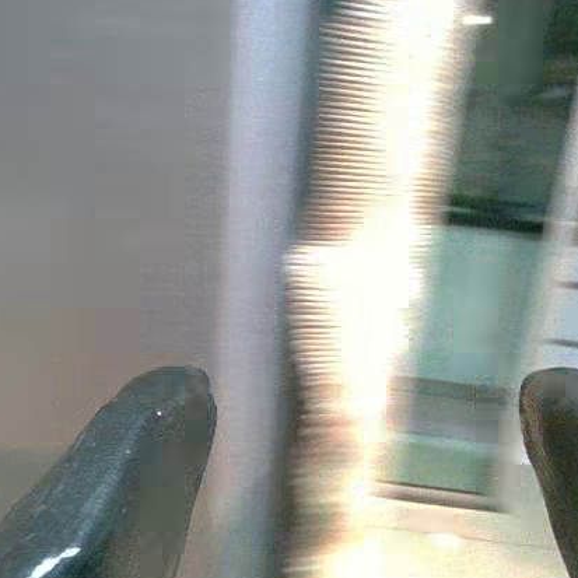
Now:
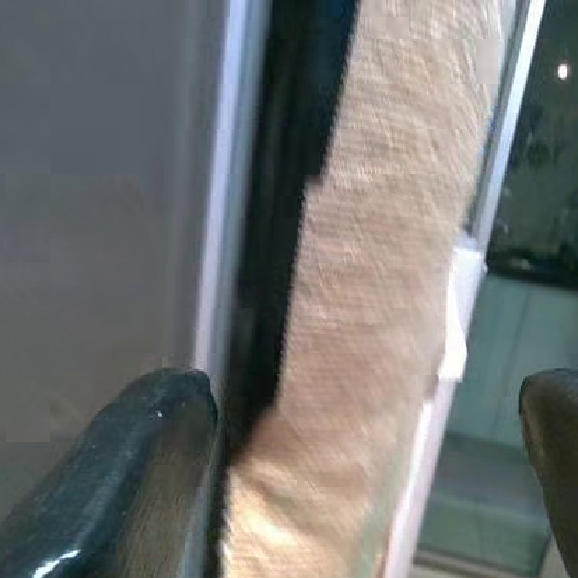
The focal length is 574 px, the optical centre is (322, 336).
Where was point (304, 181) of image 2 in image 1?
moved
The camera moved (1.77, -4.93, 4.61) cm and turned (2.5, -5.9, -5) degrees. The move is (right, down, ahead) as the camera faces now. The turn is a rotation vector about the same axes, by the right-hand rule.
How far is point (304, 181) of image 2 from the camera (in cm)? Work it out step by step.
Same point in image 1: it moved, so can't triangulate
Depth ≈ 9.6 cm
